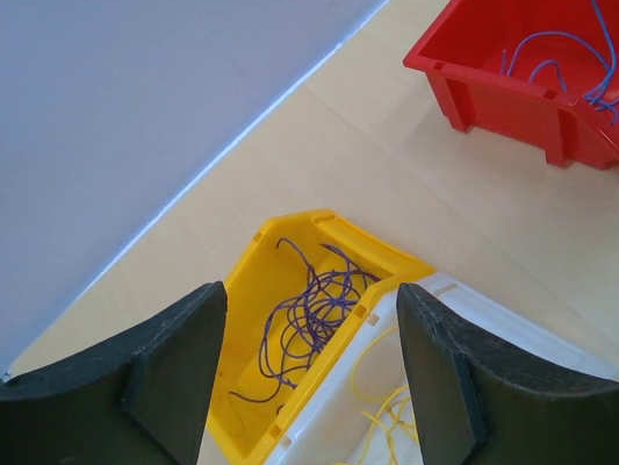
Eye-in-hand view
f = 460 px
Question: Is the separation between point <93, 405> and the camera under 3.9 centimeters?
Answer: no

Question: Please give distance of point <153, 437> from point <179, 238>. A rough figure will do. Tell me briefly.
Answer: 45 centimeters

Question: How far away from the viewer does point <425, 217> sit? A rough figure will do. Tell me briefly.
Answer: That's 38 centimeters.

Question: For this image, determine the depth of point <179, 238>. A rough figure will do. Tell me briefly.
Answer: Estimated at 52 centimeters.

Question: Of point <153, 437> and point <587, 299>, which lies nearer to the camera? Tell me briefly.
Answer: Point <153, 437>.

Question: Estimate how far from the lens point <367, 316> is. A rough figure will do. Tell me briefly.
Answer: Close to 27 centimeters.

Question: Determine whether point <239, 378> is positioned at a distance of less than 30 centimeters from the camera.
Answer: no

